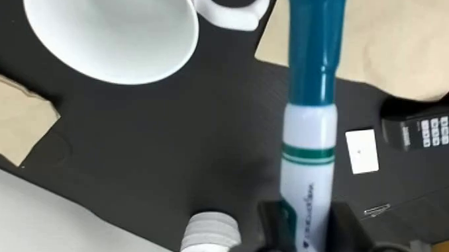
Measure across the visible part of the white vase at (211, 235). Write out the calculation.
Actual size ≈ 7.3 cm
Edge pixels: (184, 232), (240, 240)
Size in the image = √((240 - 184)² + (240 - 232)²) = 57 px
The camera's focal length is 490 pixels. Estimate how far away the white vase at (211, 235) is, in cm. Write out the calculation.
Depth = focal length · actual size / size in the image = 490 · 7.3 / 57 = 62.8 cm
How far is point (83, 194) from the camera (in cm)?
60.6
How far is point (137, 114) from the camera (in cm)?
47.2
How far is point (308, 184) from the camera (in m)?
0.156
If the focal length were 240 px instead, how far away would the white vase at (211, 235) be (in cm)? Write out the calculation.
Depth = focal length · actual size / size in the image = 240 · 7.3 / 57 = 30.7 cm
